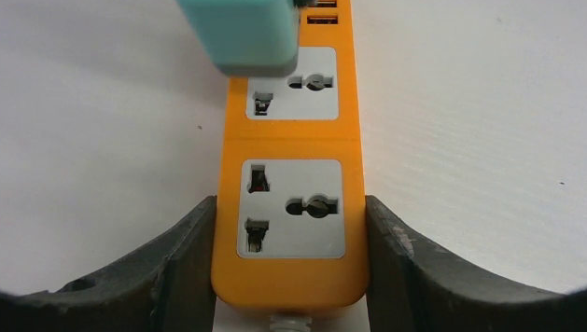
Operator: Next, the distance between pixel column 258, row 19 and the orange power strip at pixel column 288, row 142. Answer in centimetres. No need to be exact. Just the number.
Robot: 5
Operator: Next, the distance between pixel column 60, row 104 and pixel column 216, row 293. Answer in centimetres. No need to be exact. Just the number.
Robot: 12
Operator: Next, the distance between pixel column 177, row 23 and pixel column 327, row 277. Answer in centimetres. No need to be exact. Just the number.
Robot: 15
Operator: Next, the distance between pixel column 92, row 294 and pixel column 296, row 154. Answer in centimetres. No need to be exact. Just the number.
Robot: 8
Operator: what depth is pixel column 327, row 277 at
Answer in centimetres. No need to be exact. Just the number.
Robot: 12
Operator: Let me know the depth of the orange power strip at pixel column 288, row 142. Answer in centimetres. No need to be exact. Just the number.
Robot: 14
